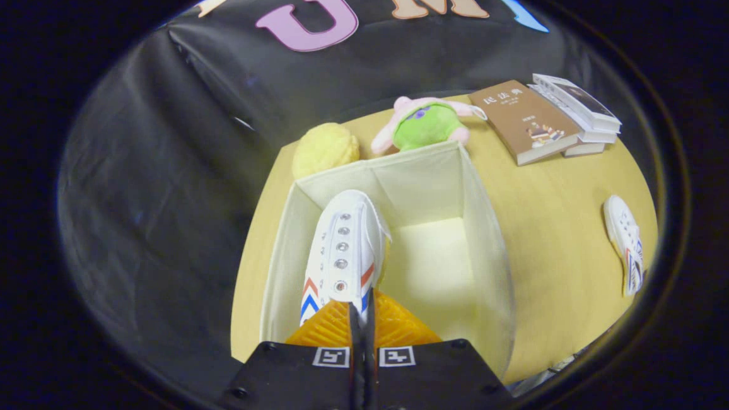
How far is it from the yellow plush ball located at column 323, row 149 over to the white canvas sneaker located at column 342, row 249 in centimetres? Tell me briefly. 32.2 centimeters
How far is point column 375, row 99 from me, looking through this camera in centimetres? Tell me briefly. Around 69.6 centimeters.
How long would a straight line from point column 285, row 164 to point column 375, row 99 be in centimetres? Tell me briefly. My estimate is 43.4 centimeters.
Between the white canvas sneaker located at column 342, row 249 and the yellow plush ball located at column 323, row 149, which is nearer the lens? Tell me briefly. Closer: the white canvas sneaker
Please report the distance between the lens and point column 515, row 243. In centimetres, please. Tell me briefly. I'd say 25.2 centimeters.
